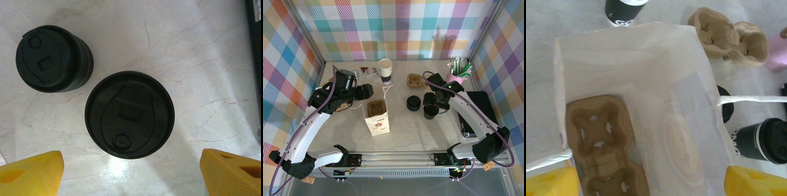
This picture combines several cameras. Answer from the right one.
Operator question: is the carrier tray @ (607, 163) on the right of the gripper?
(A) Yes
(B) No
B
